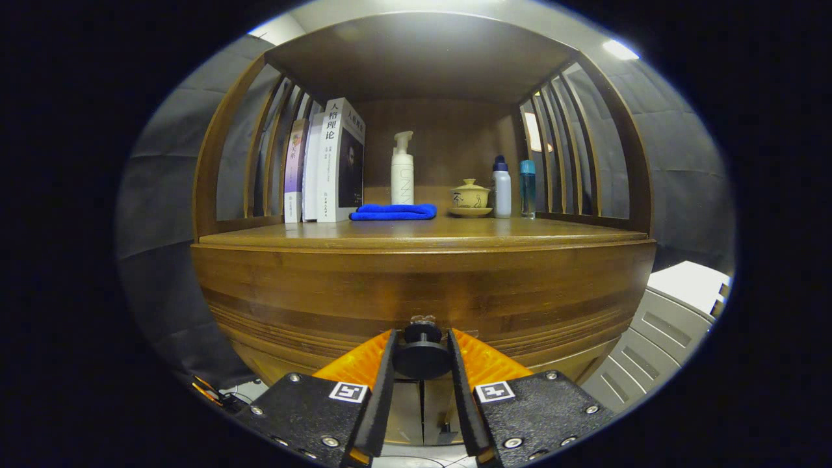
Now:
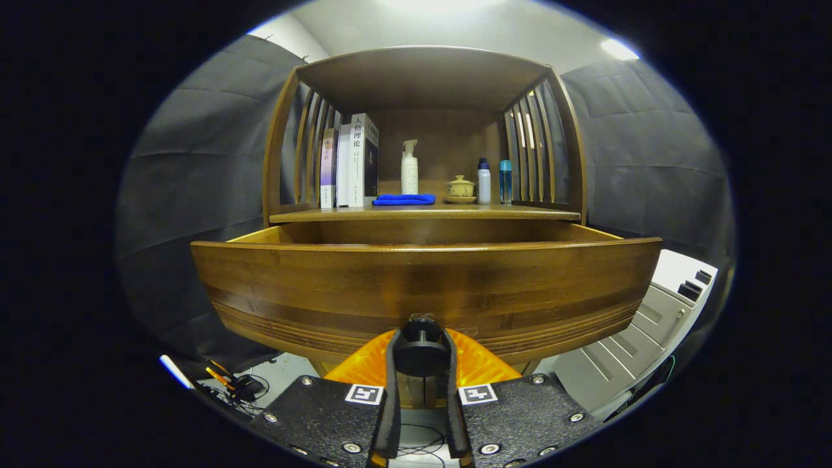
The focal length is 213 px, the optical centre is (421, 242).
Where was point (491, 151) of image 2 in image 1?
[507, 150]
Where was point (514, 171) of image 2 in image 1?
[539, 174]
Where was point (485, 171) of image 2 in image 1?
[503, 174]
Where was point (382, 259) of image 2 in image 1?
moved
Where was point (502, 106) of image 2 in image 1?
[518, 97]
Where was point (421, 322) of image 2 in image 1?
moved
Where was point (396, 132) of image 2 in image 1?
[388, 126]
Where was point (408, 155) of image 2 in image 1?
[400, 151]
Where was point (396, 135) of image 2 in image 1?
[389, 130]
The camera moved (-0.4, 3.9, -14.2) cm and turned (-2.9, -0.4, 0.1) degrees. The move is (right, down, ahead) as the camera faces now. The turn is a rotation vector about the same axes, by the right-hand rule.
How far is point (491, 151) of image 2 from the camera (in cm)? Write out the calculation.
Match in image 1: (507, 150)
Lens distortion: too large to triangulate
Estimated depth ≈ 58.5 cm
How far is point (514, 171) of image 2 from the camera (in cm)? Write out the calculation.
Match in image 1: (539, 174)
Lens distortion: too large to triangulate
Estimated depth ≈ 53.3 cm
